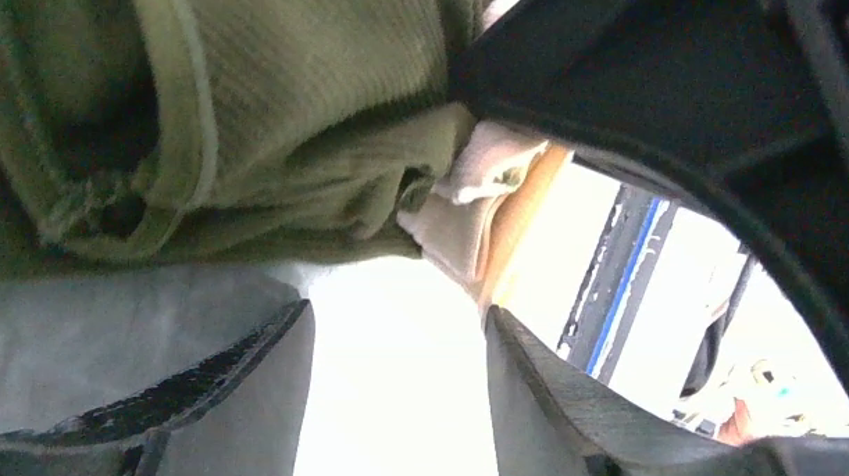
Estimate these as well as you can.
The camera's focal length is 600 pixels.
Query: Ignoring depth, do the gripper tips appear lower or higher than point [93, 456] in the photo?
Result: higher
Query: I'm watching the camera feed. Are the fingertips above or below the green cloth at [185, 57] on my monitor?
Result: below
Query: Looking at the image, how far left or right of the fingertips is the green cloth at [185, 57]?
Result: left by 2.4 centimetres
